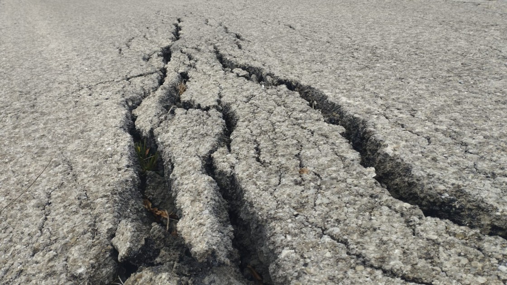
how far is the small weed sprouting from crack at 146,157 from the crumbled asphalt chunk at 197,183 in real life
0.165 m

